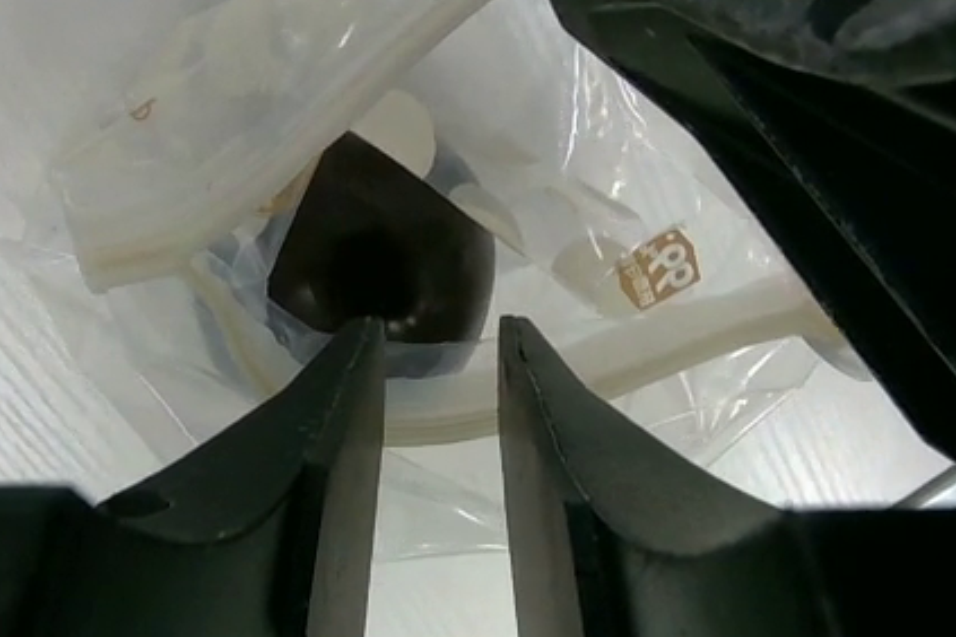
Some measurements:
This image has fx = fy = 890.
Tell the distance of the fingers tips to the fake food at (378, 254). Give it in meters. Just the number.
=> 0.024
